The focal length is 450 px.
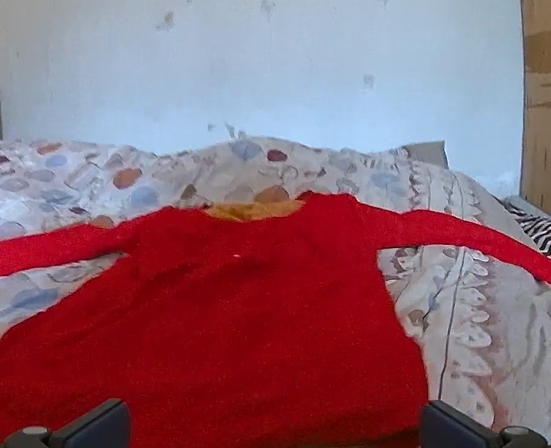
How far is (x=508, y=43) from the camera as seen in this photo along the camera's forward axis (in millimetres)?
1440

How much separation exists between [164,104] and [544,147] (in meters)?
1.41

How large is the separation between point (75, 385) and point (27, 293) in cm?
24.0

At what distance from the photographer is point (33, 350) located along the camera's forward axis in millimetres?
347

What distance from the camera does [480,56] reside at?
1477 mm

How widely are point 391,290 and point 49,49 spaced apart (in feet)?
6.33

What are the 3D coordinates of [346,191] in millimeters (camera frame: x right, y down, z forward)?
(130, -61, 822)

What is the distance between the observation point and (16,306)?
0.46m

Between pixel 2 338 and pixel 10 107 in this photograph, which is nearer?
pixel 2 338

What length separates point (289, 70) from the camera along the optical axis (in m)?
1.62

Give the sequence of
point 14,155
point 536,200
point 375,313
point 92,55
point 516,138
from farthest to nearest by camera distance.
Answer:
point 92,55 > point 516,138 > point 536,200 > point 14,155 > point 375,313

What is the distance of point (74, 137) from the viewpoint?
1.82 meters

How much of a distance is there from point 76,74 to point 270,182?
1.39m

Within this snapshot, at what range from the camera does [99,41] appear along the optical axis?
5.588 ft

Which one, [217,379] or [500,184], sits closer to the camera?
[217,379]

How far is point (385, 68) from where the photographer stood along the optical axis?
5.109ft

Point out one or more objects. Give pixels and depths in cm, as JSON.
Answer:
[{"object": "bed", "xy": [514, 335], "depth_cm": 32.8}]

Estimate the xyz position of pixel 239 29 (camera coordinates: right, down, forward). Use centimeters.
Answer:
(-13.6, -74.9, 161.1)
